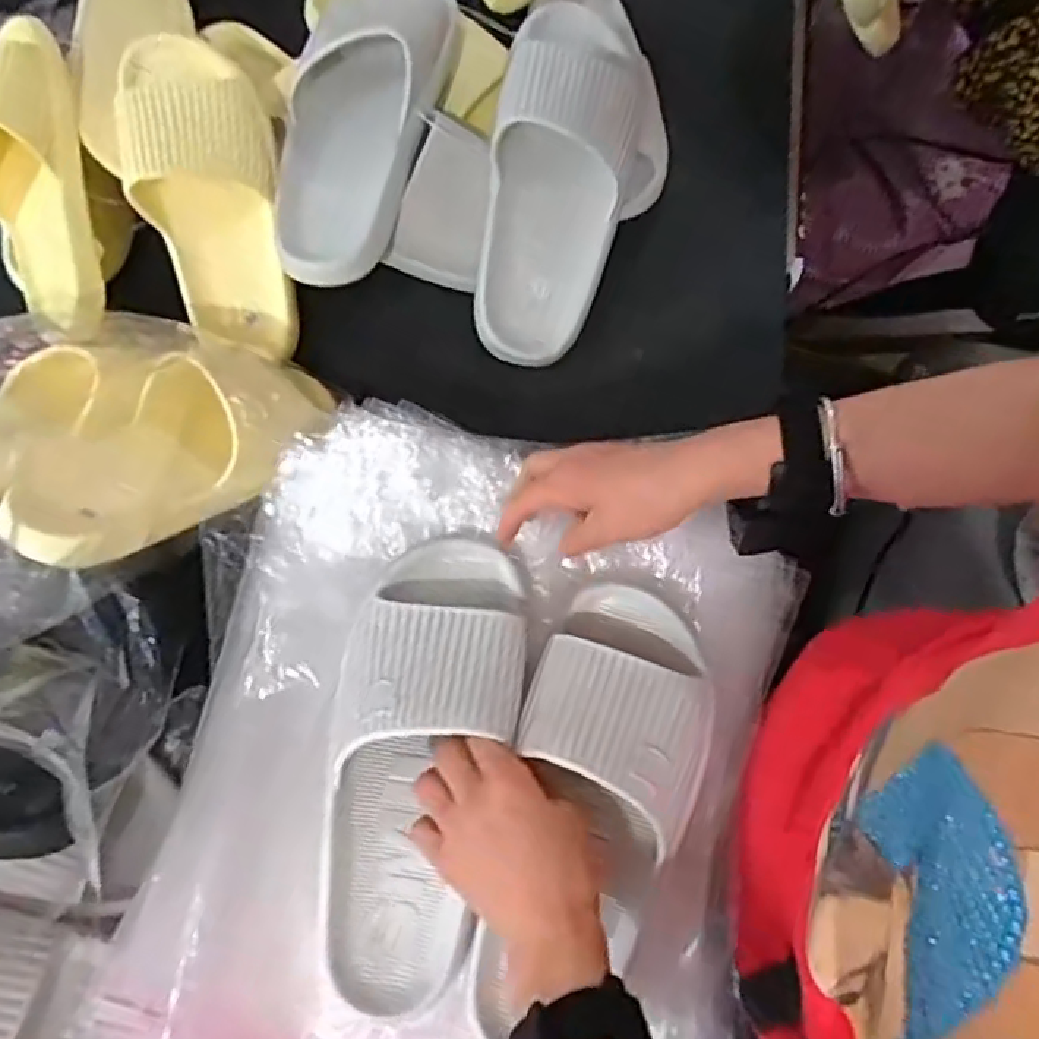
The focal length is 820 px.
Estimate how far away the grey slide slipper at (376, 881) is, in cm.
46.7
